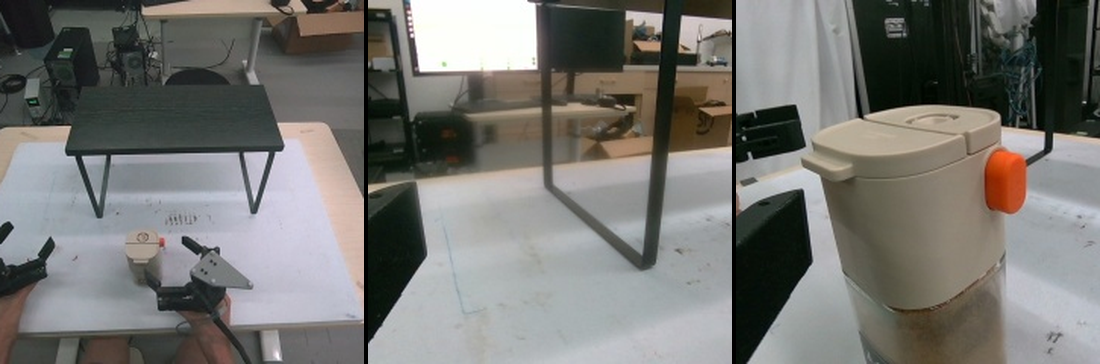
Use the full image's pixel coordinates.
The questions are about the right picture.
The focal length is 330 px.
Operator: To grasp the orange button at x=1008, y=181, what opening width is needed? Answer in a sentence.
Robot: The real width of the orange button at x=1008, y=181 is roughly 1.3 cm.
Operator: Along its longest axis, how long is the orange button at x=1008, y=181? Answer in a sentence.
Robot: The physical length of the orange button at x=1008, y=181 comes to roughly 1.9 cm.
Operator: Distance between the orange button at x=1008, y=181 and the jar at x=918, y=228 please
Answer in a sentence.
Robot: Between the orange button at x=1008, y=181 and the jar at x=918, y=228, the distance is 3.1 cm.
